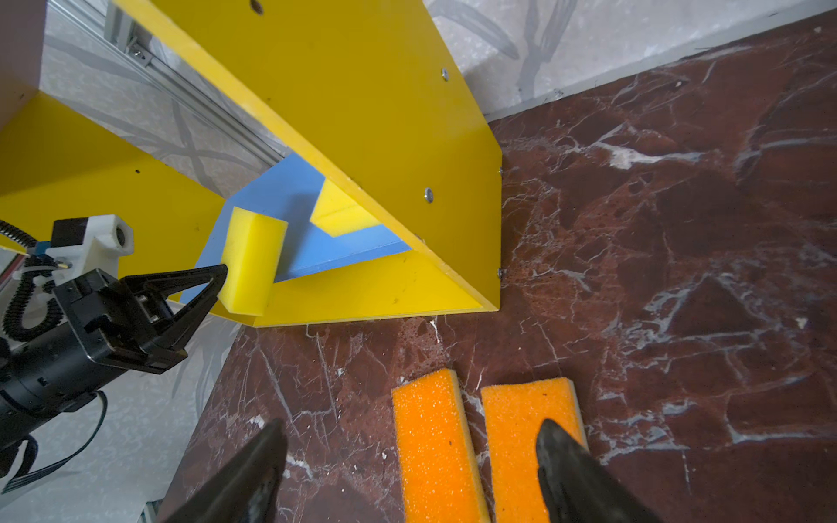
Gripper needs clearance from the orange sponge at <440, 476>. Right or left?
left

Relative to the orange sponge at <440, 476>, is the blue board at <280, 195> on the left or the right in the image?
left

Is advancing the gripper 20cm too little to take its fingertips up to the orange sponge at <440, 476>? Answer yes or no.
no

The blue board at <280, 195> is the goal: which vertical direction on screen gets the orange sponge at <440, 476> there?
up

